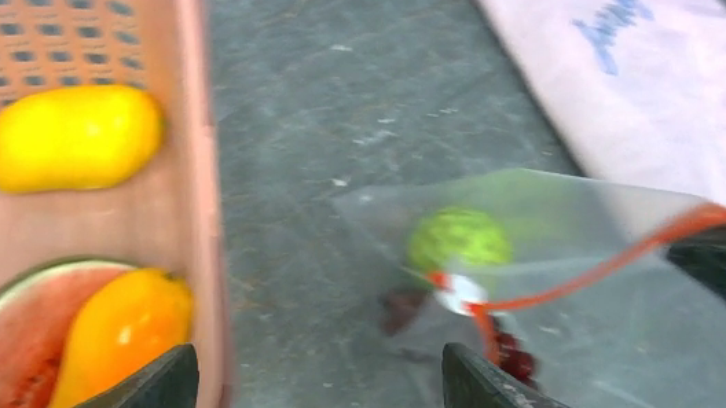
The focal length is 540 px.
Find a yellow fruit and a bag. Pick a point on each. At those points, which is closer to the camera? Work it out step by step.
Yellow fruit: at (77, 136), depth ≈ 34.4 cm
Bag: at (645, 372), depth ≈ 46.1 cm
Comparison: 34.4 < 46.1
Closer: yellow fruit
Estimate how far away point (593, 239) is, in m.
0.478
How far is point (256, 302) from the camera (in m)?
0.406
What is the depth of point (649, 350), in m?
0.466
